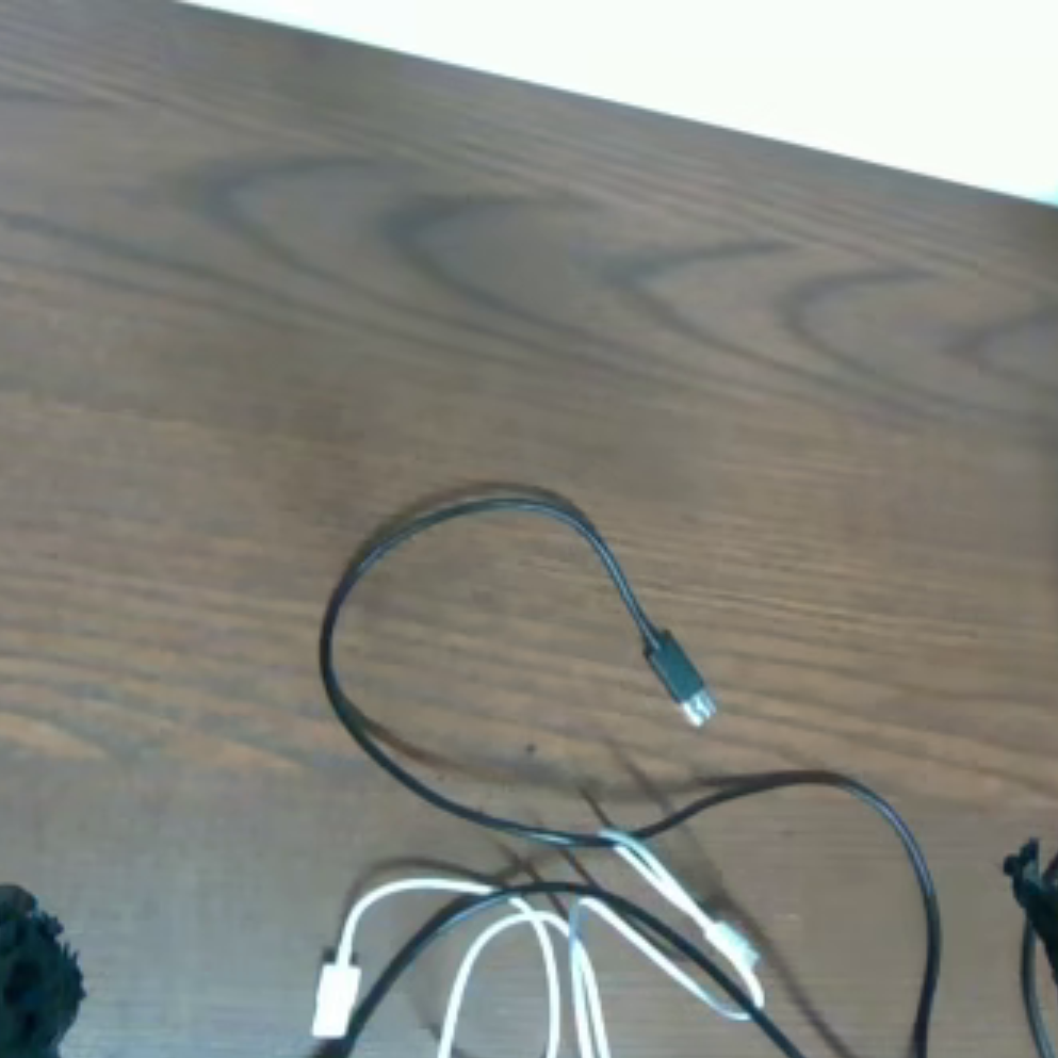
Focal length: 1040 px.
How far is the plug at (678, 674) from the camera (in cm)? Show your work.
True span ≈ 4.3 cm
Edges: (656, 641), (709, 721)
Span in pixels = √((709 − 656)² + (721 − 641)²) = 96 px
Depth = focal length × true span ÷ span in pixels = 1040 × 4.3 ÷ 96 = 46.6 cm
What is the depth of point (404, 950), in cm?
41.2
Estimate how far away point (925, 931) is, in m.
0.478
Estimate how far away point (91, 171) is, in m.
0.455
